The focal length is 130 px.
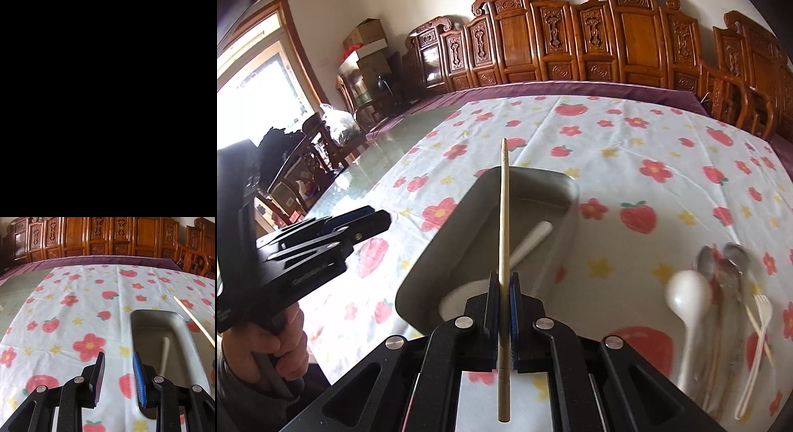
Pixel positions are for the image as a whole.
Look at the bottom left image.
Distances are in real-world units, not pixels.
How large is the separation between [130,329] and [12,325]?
0.35 meters

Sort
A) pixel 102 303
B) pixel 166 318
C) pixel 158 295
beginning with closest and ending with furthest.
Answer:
1. pixel 166 318
2. pixel 102 303
3. pixel 158 295

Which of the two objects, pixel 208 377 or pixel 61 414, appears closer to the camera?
pixel 61 414

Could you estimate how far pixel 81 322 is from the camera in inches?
12.27

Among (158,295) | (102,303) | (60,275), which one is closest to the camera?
(102,303)

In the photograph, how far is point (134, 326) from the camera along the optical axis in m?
0.28

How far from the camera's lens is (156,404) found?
6.4cm

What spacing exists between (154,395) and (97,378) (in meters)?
0.04

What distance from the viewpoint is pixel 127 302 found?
36.6cm

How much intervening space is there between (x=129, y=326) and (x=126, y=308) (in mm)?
134

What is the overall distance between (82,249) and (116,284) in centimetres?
92.3

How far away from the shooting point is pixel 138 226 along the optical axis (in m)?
0.93

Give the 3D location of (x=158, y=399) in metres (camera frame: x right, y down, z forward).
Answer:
(0.030, 0.047, 0.064)

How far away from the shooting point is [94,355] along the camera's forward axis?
0.25 m

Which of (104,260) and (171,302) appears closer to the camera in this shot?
(171,302)

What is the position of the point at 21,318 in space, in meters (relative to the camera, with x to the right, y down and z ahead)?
(-0.267, -0.018, 0.329)

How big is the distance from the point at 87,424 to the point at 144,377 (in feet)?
0.50

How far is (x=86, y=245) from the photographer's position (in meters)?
1.06

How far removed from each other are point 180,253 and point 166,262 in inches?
7.63

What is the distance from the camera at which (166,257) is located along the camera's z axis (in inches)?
42.00

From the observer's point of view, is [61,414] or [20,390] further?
[20,390]

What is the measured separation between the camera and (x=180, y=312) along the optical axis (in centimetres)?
33.6

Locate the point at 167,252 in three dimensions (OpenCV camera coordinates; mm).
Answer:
(589, -733, 1035)
